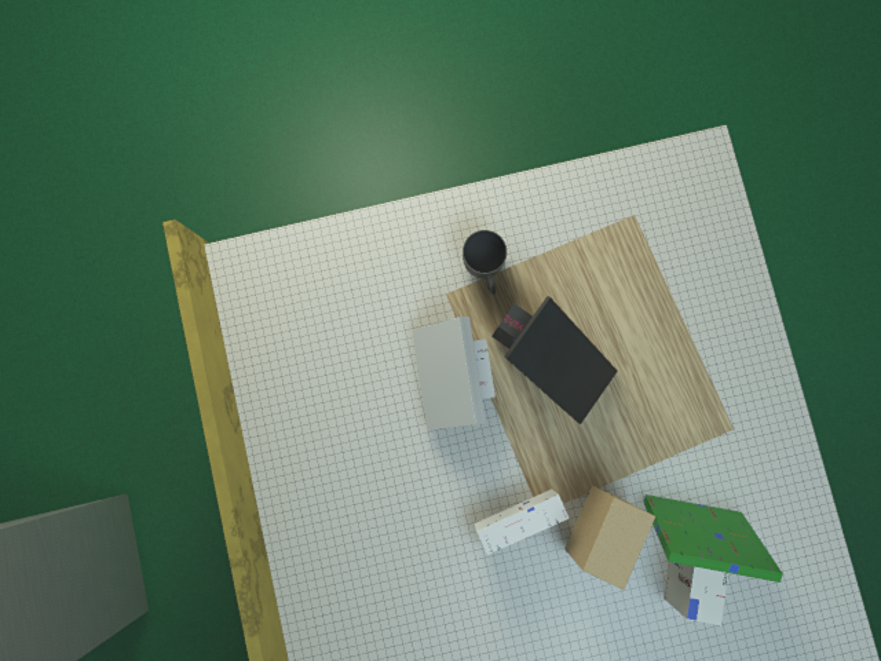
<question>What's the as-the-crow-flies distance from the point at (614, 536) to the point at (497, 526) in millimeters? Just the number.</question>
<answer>186</answer>
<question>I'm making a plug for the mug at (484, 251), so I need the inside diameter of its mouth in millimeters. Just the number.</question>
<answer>71</answer>
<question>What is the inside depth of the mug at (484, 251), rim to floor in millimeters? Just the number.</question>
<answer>64</answer>
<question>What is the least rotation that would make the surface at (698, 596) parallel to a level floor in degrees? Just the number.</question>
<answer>1</answer>
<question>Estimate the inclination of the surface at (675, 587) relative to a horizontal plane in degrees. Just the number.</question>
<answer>90</answer>
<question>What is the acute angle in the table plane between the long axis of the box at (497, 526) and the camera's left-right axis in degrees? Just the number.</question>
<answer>24</answer>
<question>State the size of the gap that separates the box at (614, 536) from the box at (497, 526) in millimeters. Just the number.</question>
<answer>29</answer>
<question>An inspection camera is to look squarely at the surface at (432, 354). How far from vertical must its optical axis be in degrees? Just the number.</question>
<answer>46</answer>
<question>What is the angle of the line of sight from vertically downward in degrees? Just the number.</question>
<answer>6</answer>
